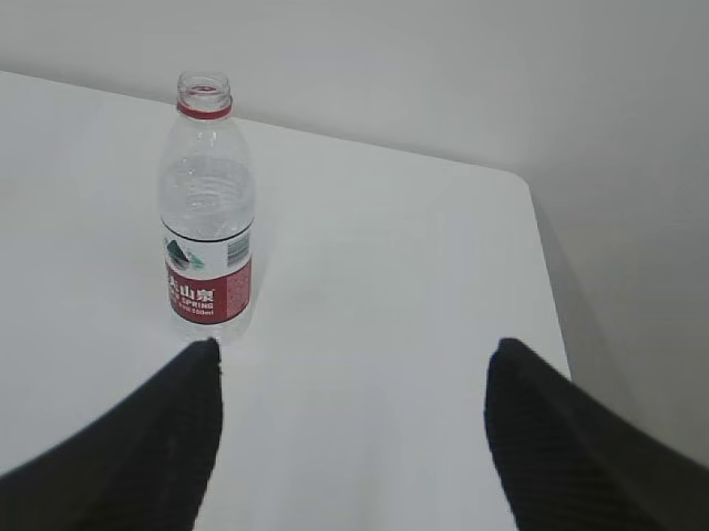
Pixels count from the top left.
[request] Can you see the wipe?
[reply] no
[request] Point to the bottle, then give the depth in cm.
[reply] x=208, y=204, 34.6 centimeters
